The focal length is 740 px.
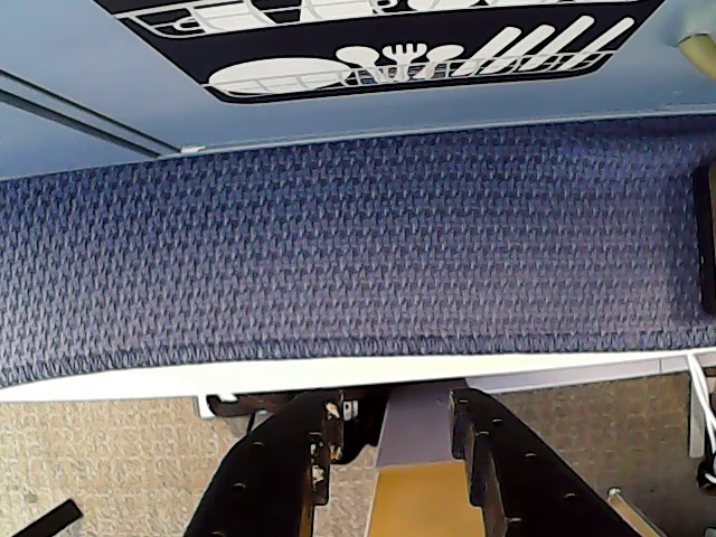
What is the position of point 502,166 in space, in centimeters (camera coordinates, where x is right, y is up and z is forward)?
(4.2, 3.5, 26.0)

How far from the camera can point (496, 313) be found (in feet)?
0.88

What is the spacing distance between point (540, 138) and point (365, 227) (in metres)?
0.07

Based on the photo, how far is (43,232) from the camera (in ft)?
0.87

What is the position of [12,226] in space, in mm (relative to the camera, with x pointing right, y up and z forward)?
(-139, 14, 265)

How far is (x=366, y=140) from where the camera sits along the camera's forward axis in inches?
10.31

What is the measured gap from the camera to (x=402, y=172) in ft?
0.86

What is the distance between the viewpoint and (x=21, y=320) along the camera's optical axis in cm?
27.0

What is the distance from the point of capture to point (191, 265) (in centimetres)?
26.7

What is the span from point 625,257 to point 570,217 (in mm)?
26

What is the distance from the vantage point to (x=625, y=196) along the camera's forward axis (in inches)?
10.29

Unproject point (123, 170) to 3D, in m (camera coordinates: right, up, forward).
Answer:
(-0.095, 0.034, 0.263)

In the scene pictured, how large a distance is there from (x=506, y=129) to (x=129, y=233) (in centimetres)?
14.2

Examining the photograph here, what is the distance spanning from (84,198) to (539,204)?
0.17 metres

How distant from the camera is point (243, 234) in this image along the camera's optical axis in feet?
0.87

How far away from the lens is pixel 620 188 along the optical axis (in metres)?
0.26

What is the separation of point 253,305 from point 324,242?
36 millimetres

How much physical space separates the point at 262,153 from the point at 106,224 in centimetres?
6.4
